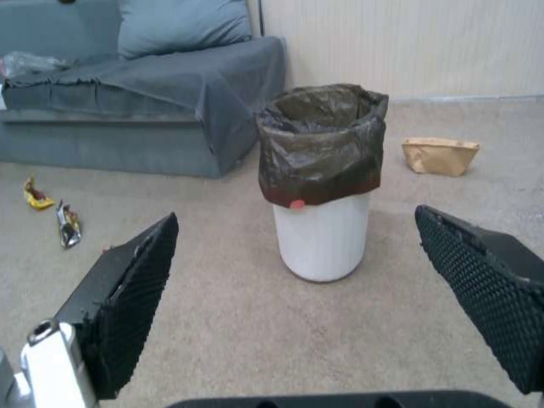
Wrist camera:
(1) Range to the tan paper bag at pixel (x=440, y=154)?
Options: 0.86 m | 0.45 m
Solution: 0.86 m
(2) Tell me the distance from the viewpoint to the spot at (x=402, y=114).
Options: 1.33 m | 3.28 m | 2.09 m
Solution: 1.33 m
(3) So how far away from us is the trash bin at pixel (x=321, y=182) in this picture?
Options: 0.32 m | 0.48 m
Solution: 0.48 m
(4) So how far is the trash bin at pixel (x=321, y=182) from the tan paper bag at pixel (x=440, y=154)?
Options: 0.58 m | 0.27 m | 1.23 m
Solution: 0.58 m
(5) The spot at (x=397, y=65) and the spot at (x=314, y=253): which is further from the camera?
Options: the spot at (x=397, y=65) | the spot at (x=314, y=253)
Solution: the spot at (x=397, y=65)
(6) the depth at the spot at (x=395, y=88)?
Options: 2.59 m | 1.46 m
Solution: 1.46 m
